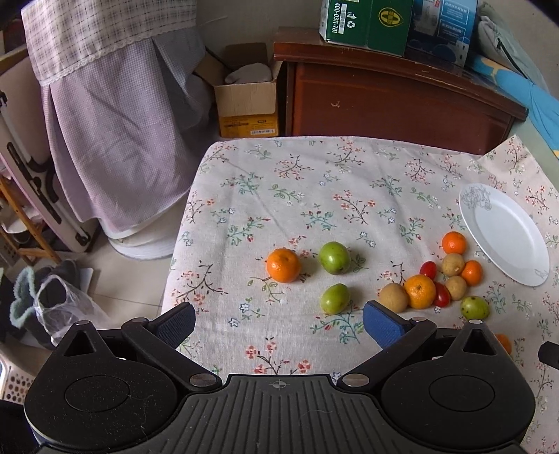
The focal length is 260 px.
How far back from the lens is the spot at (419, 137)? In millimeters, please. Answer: 400 millimeters from the camera.
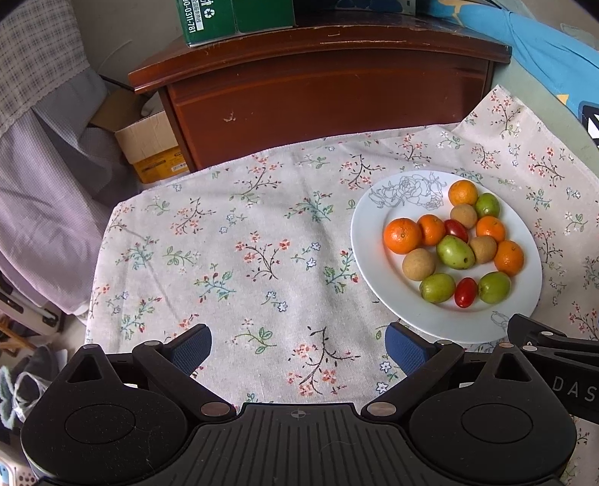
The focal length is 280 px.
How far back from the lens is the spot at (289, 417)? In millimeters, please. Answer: 56 millimeters from the camera.
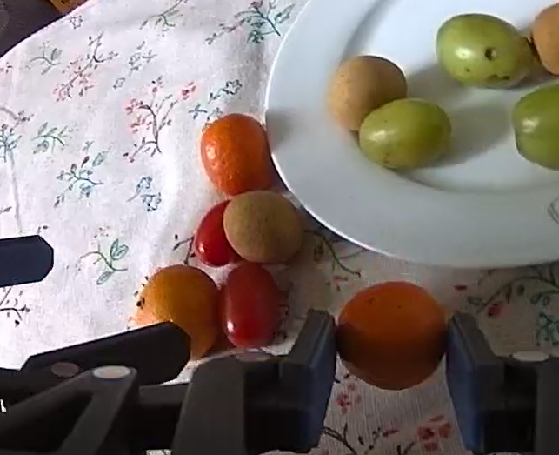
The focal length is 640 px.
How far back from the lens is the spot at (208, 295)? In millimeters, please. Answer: 225 millimeters from the camera.
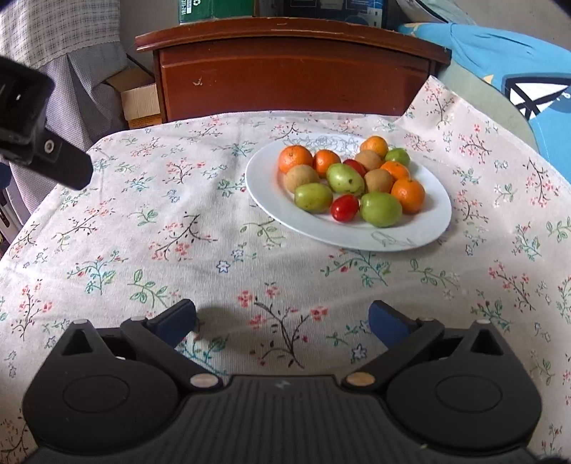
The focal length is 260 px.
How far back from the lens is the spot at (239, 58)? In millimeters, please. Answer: 325 millimeters from the camera.
